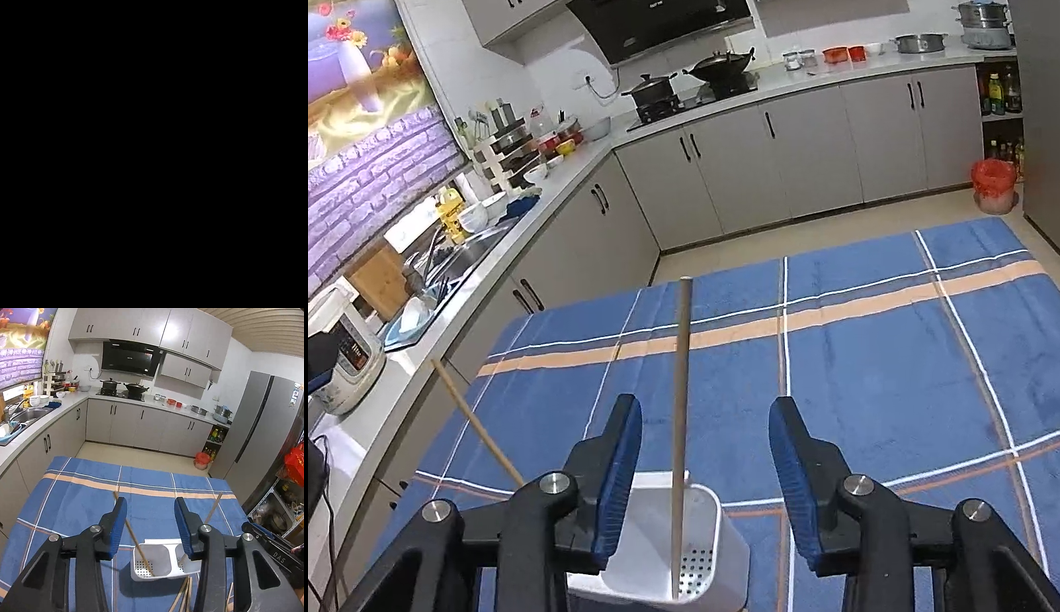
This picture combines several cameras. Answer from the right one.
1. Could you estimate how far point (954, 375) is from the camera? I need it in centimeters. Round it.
30 centimeters
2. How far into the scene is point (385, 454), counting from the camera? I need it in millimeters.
647 millimeters
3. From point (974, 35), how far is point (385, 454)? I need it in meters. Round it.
2.86 meters
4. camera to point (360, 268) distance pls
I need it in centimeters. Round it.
111 centimeters
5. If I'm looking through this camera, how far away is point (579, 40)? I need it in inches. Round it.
82 inches
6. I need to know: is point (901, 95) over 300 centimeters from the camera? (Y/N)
N
